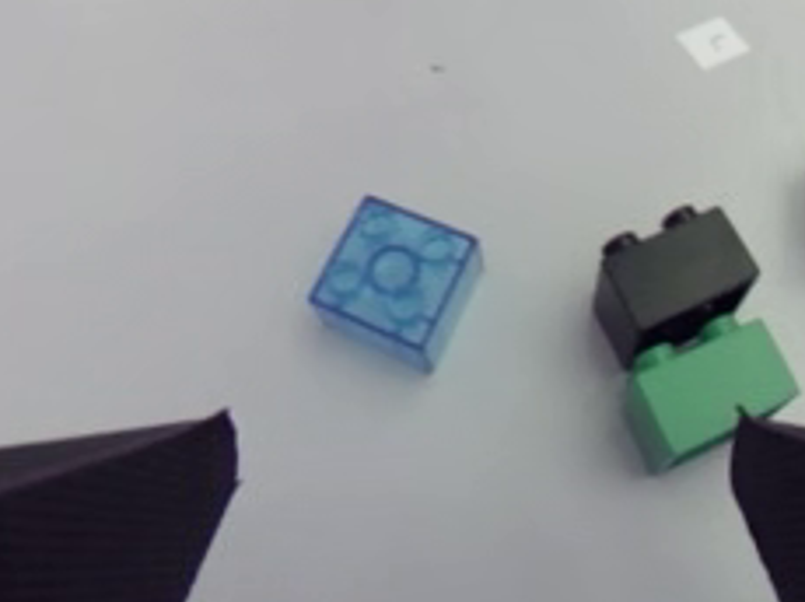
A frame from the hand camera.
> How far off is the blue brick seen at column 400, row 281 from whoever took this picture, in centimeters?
About 18.6 centimeters.
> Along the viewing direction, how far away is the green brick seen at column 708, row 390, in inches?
About 6.2 inches.
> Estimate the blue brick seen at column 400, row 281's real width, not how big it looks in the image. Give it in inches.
About 1.3 inches.
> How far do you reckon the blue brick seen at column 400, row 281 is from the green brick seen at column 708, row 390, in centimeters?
About 7.5 centimeters.
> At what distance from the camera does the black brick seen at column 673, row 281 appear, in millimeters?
About 168 millimeters.
